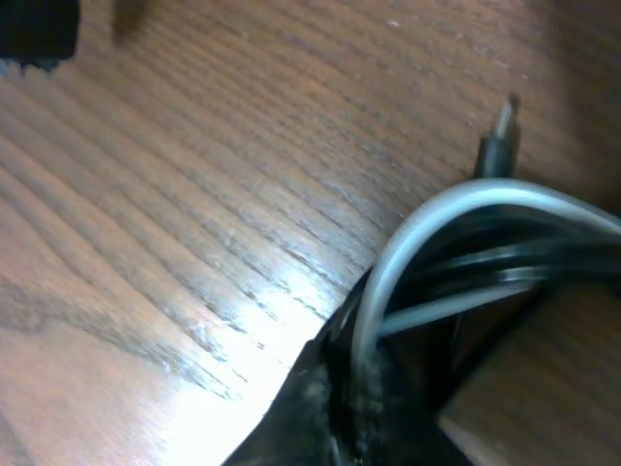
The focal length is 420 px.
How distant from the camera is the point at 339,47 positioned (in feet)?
0.324

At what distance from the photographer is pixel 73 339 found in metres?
0.126

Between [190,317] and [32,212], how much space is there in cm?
5.8

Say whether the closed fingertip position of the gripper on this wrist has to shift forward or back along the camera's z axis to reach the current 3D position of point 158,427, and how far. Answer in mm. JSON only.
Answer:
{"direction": "forward", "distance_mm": 25}

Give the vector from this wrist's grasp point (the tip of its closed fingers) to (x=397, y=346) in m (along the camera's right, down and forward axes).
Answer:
(0.015, -0.008, 0.004)

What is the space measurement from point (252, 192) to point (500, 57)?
2.57 inches

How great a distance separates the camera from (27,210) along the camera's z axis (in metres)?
0.127

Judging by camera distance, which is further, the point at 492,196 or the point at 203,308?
the point at 203,308

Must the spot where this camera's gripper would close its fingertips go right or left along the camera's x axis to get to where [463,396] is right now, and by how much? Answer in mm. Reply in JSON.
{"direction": "right", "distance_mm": 30}

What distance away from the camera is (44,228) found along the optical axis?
4.95 inches

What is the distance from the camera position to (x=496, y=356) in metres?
0.093

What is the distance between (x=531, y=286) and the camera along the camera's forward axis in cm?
8.4

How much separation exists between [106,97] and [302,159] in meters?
0.058

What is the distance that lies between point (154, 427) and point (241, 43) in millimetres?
106

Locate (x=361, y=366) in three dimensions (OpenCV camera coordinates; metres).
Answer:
(0.010, 0.027, 0.084)

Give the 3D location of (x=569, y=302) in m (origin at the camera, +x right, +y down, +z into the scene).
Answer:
(0.057, 0.015, 0.088)

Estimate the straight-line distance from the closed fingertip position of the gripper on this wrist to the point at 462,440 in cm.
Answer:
3.3

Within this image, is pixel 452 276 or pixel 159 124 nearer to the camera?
pixel 452 276

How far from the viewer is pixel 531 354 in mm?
91

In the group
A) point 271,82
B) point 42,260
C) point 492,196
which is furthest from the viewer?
point 42,260

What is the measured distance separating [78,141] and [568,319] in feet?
0.436

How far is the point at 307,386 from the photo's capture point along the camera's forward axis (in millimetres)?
73

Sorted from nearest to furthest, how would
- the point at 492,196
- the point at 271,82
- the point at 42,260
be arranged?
the point at 492,196
the point at 271,82
the point at 42,260

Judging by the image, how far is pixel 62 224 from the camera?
124 millimetres

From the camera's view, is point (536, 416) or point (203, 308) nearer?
point (536, 416)

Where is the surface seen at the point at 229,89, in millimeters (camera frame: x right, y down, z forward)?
(-20, -36, 107)

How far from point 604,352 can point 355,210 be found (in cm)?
6.3
